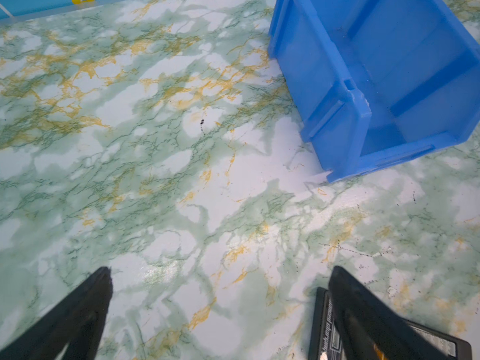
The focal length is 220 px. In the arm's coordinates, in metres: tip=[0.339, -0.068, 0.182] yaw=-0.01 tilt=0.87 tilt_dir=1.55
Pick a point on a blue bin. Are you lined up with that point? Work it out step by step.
Blue bin: pixel (394, 82)
Spot straight below the gripper: (213, 262)
Error right in the image ≈ 0.242 m
Error up in the image ≈ 0.204 m
Image right, in the arm's axes = (cos(yaw), sin(yaw)) = (cos(-0.01), sin(-0.01)) = (1.000, -0.010)
Image up, in the arm's axes = (-sin(yaw), cos(yaw)) = (0.010, 1.000)
Move = error right × image right + error up × image up = 0.242 × (1.000, -0.010) + 0.204 × (0.010, 1.000) = (0.244, 0.202) m
Target = tip + move = (0.339, -0.068) + (0.244, 0.202) = (0.583, 0.134) m
Length of the move = √(0.244² + 0.202²) = 0.317 m
Lined up (within 0.02 m)? 0.317 ≥ 0.02, so no
